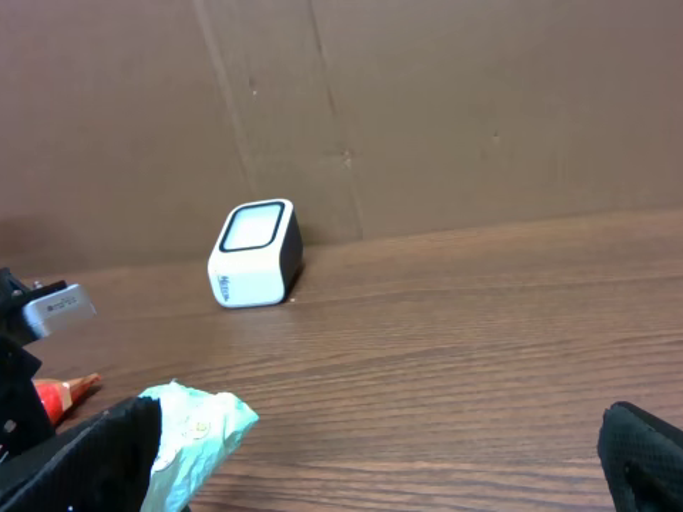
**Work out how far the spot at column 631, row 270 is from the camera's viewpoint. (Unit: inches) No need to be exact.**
17 inches

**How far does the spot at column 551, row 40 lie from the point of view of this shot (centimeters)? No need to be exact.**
49 centimeters

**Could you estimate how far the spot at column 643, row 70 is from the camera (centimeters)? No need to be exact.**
47 centimeters

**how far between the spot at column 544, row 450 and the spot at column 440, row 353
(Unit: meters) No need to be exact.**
0.12 meters

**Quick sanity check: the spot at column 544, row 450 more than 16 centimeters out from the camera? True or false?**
true

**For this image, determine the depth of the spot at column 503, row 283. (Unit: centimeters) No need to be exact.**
47 centimeters

